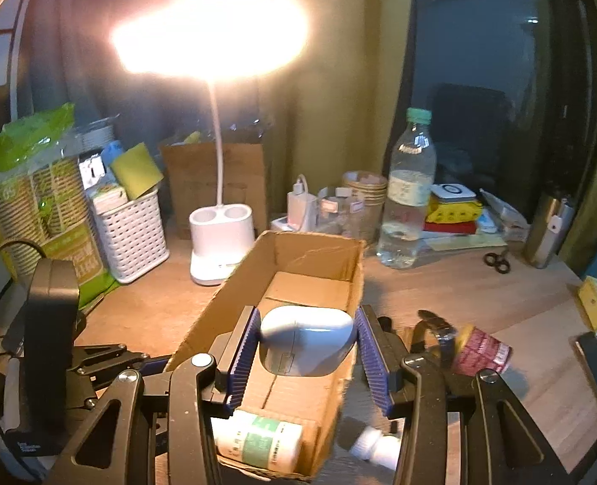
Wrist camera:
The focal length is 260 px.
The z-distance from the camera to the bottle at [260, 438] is 13.5 cm.
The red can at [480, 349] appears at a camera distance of 18.6 cm.
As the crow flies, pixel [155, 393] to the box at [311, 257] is 28.1 cm.
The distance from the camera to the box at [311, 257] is 33.5 cm.
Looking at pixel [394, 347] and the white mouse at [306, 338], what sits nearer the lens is pixel [394, 347].
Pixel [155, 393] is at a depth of 6.3 cm.
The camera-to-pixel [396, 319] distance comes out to 29.2 cm.
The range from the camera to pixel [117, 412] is 5.0 cm.
